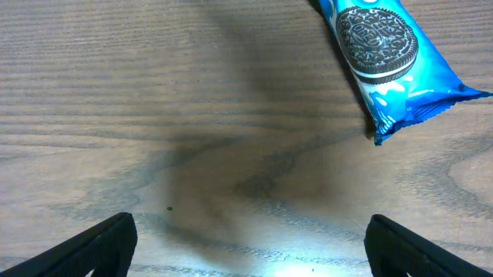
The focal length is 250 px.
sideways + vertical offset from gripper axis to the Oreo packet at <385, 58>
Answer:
The alignment correction needed for the Oreo packet at <385, 58> in the gripper frame is 70 mm to the right and 54 mm up.
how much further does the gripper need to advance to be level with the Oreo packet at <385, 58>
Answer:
Projected onto the approach axis, the distance from the fingertips to the Oreo packet at <385, 58> comes to 61 mm.
